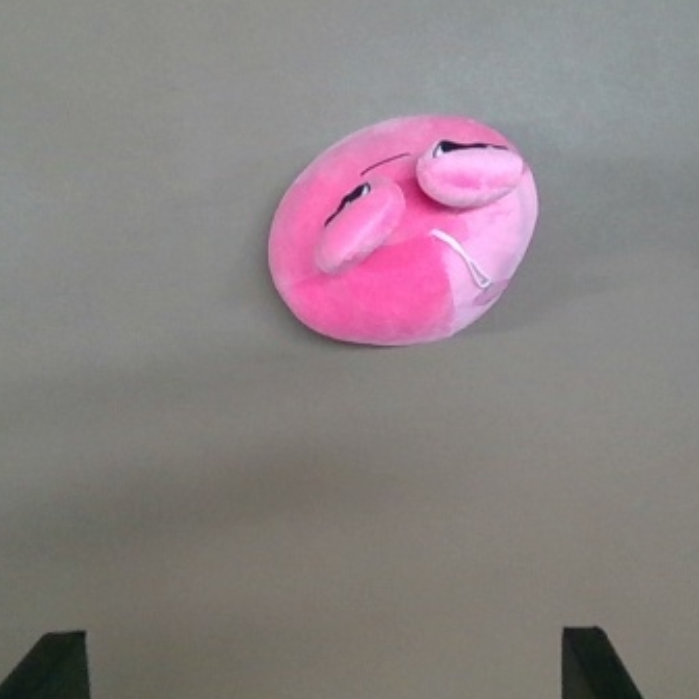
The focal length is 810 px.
the pink toy at [400, 236] left-right relation to gripper = Right
the pink toy at [400, 236] ahead of fingertips along the tool axis = 339 millimetres
the pink toy at [400, 236] vertical offset from gripper line, tool frame = Up 90 millimetres
